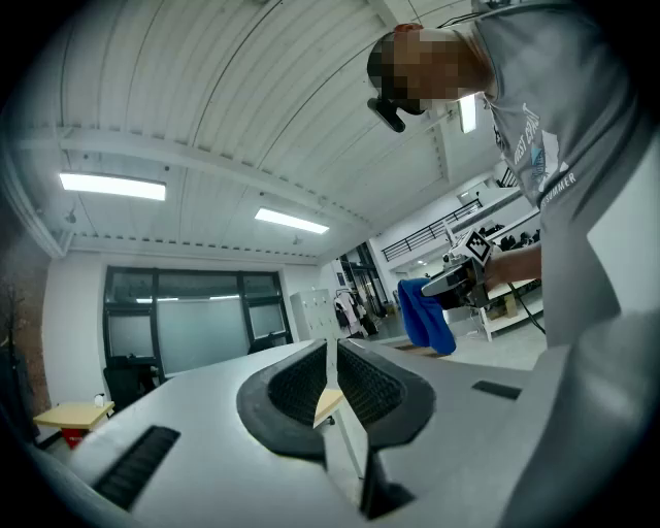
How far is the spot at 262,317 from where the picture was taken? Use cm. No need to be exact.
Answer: about 322 cm
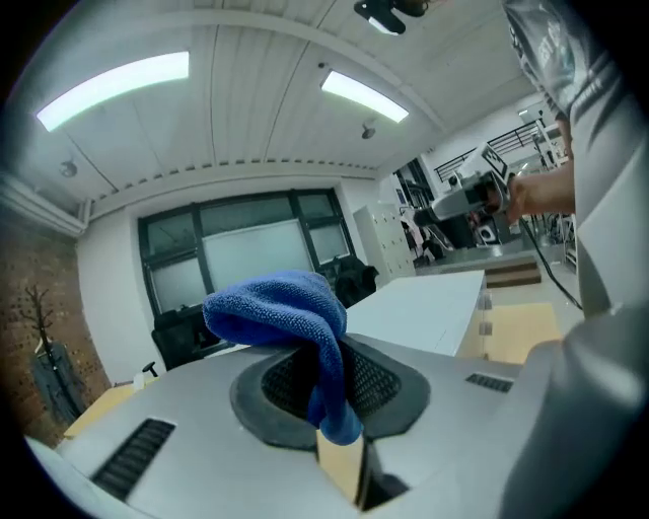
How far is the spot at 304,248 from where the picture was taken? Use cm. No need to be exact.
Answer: about 282 cm
